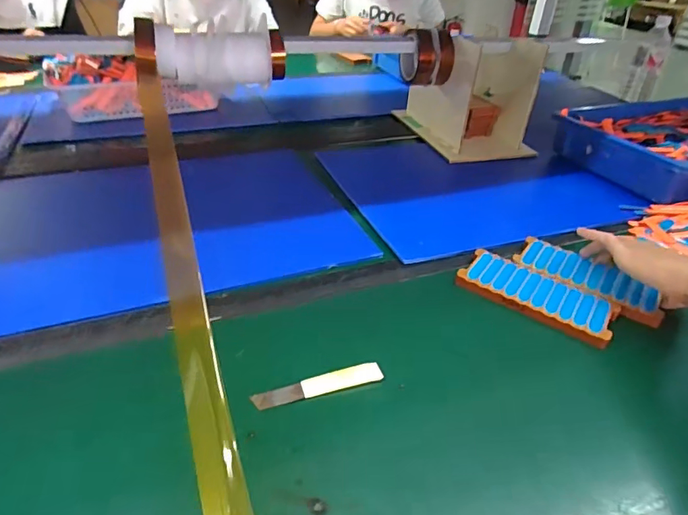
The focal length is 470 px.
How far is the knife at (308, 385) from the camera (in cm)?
43.4
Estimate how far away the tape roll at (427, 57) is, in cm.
92.7
